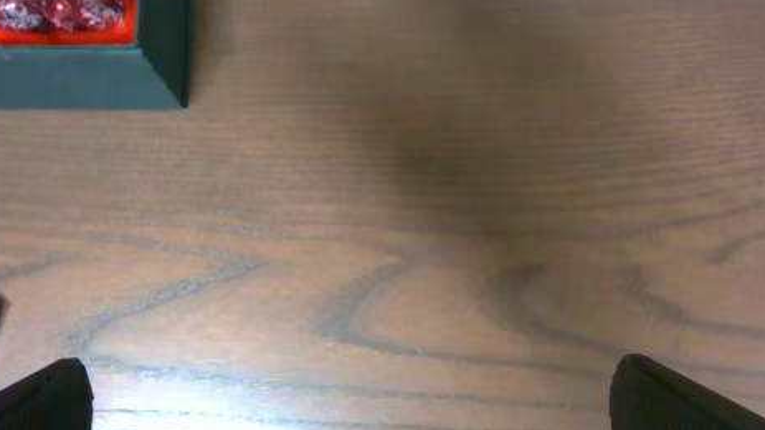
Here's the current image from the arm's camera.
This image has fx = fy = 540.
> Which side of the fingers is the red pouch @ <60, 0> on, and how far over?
Left 5.8in
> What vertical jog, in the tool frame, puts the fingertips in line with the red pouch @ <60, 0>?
Up 2.0in
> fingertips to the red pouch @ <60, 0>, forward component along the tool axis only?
~8.7in
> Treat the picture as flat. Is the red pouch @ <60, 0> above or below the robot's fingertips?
Above
